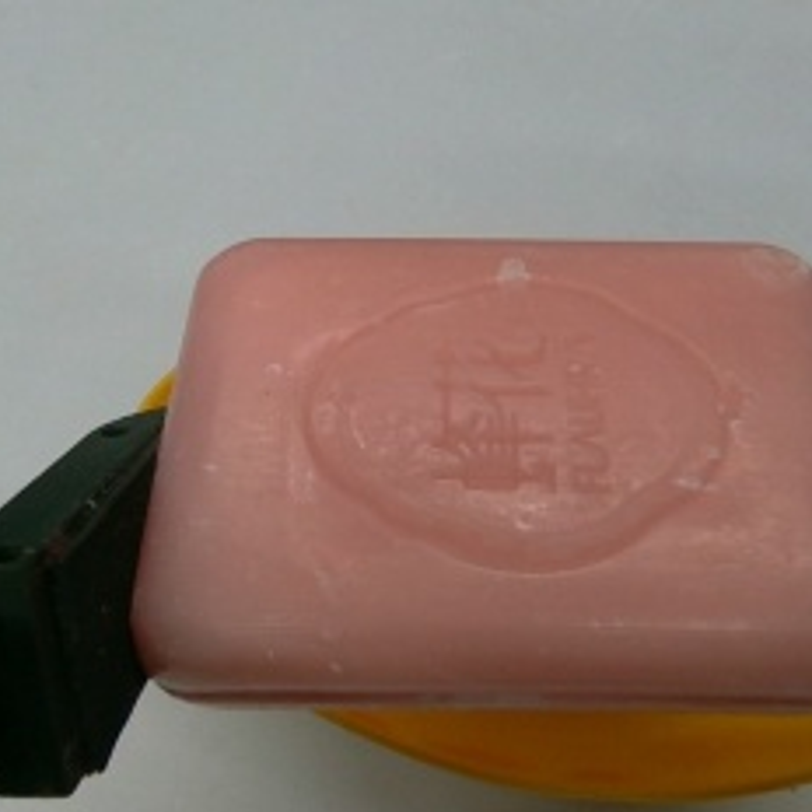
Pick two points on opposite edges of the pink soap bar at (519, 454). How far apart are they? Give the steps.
True size ≈ 5.1 cm
Endpoints: (519, 243), (519, 705)
Size in the image = 705 - 243 = 462 px
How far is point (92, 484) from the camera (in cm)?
7.7
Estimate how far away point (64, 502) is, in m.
0.074
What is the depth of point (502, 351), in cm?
8.2
